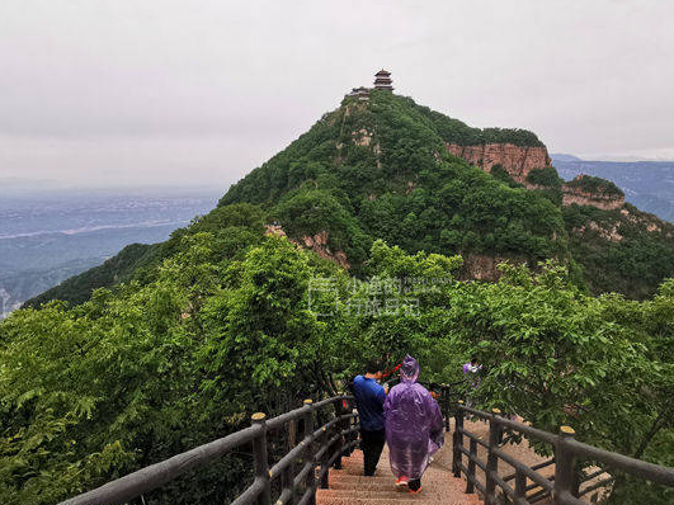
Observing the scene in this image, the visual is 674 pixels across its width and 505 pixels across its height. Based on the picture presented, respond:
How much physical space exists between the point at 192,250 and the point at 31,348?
10.4m

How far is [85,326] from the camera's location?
961 cm

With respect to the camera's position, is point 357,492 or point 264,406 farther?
point 264,406

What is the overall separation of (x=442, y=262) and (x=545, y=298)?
7.76 metres

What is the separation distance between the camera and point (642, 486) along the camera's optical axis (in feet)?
14.9

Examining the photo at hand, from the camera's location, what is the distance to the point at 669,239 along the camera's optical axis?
167 ft

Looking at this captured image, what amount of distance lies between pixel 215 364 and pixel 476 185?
134ft

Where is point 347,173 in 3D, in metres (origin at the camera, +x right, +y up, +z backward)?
(1.53, 10.09, -50.34)

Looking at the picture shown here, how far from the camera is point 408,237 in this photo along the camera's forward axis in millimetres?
41555

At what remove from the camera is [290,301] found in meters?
8.19

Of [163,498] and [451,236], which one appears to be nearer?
[163,498]

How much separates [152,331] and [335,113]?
197 ft

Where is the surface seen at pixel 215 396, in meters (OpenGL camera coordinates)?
(-2.33, -2.81, -8.29)

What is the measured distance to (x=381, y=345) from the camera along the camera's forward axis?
10032mm

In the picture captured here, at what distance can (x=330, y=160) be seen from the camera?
54122mm

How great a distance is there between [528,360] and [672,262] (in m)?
56.3

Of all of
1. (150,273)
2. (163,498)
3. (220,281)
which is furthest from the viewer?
(150,273)

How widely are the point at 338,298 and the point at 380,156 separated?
45.2 metres

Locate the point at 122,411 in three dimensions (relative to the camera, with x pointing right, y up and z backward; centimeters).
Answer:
(-427, -320, -879)

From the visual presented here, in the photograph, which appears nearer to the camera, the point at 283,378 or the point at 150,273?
the point at 283,378

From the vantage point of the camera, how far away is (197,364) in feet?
28.9

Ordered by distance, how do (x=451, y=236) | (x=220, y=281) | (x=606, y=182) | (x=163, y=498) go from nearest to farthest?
(x=163, y=498), (x=220, y=281), (x=451, y=236), (x=606, y=182)

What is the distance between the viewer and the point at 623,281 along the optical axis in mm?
46537
